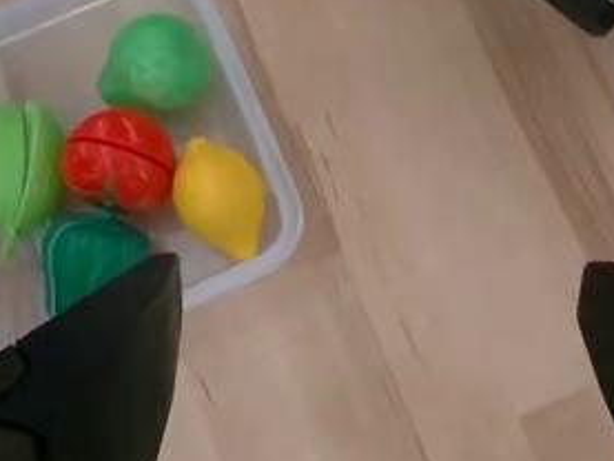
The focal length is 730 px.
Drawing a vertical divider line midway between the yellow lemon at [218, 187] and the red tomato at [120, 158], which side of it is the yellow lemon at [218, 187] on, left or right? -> right
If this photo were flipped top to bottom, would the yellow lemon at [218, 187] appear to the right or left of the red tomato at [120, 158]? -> right
